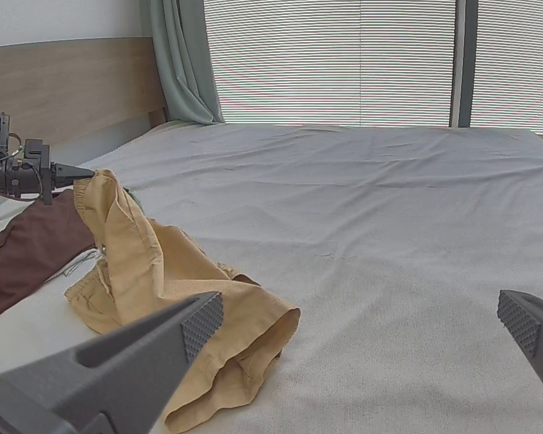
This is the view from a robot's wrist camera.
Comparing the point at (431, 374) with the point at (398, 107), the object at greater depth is the point at (398, 107).
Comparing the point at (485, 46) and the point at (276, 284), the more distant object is the point at (485, 46).
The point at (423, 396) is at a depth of 30.1 cm.
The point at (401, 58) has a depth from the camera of 123.9 cm.
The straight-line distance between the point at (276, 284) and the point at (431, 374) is 27.9 cm.
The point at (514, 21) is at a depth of 85.8 cm.
